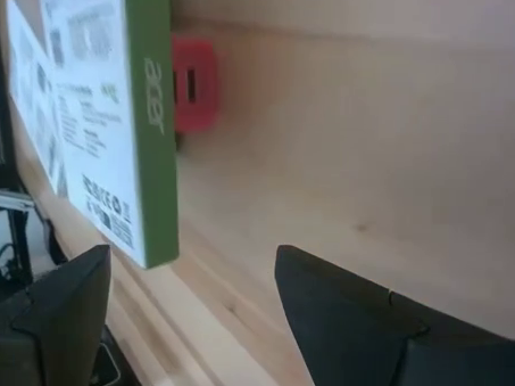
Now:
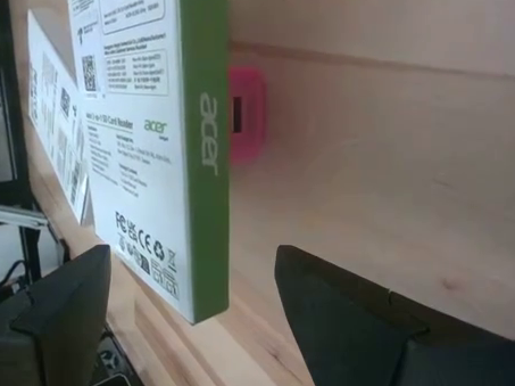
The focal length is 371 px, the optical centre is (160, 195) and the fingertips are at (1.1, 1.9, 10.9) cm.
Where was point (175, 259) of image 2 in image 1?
[128, 211]
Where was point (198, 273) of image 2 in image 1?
[148, 223]
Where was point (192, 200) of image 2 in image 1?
[140, 155]
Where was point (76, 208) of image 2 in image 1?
[54, 182]
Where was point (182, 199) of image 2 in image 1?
[131, 154]
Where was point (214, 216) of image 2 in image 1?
[162, 171]
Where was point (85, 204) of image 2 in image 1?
[60, 175]
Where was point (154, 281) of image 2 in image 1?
[114, 235]
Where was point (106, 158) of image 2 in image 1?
[73, 126]
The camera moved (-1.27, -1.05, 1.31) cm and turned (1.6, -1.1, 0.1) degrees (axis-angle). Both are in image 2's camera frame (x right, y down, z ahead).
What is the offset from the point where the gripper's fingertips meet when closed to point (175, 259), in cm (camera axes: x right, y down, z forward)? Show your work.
Match in image 1: (128, 211)
Lens distortion: small
Corrected for the turn = (128, 211) rotated by (-1.6, 1.1, -0.1) degrees = (135, 221)
Parallax in x = 135 - 175 = -40 px
Pixels from centre = 135 - 160 = -25 px
Depth = (focal length * move right - pixels from centre * move ahead) / parallax = (371 * (-1.27) - (-25) * 1.31) / (-40) = (-471.17 - (-32.75)) / (-40) = -438.42 / (-40) = 11.0 cm
Right of the camera = (x - centre x) * depth / focal length = (175 - 160) * 11.0 / 371 = 0.4 cm
Down from the camera = (y - centre y) * depth / focal length = (259 - 195) * 11.0 / 371 = 1.9 cm
From the fingertips = (right, down, depth) - fingertips = (0.4, 1.9, 11.0) - (1.1, 1.9, 10.9) = (-0.7, 0.0, 0.1) cm
Between the fingers? yes
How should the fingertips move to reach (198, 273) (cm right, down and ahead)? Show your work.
Match in image 1: (148, 223)
Lens distortion: small
Corrected for the turn = (148, 223) rotated by (-1.6, 1.1, -0.1) degrees = (155, 233)
Parallax in x = 155 - 198 = -43 px
Pixels from centre = 155 - 160 = -5 px
Depth = (focal length * move right - pixels from centre * move ahead) / parallax = (371 * (-1.27) - (-5) * 1.31) / (-43) = (-471.17 - (-6.55)) / (-43) = -464.62 / (-43) = 10.8 cm
Right of the camera = (x - centre x) * depth / focal length = (198 - 160) * 10.8 / 371 = 1.1 cm
Down from the camera = (y - centre y) * depth / focal length = (273 - 195) * 10.8 / 371 = 2.3 cm
From the fingertips = (right, down, depth) - fingertips = (1.1, 2.3, 10.8) - (1.1, 1.9, 10.9) = (0.0, 0.4, -0.1) cm
Between the fingers? yes
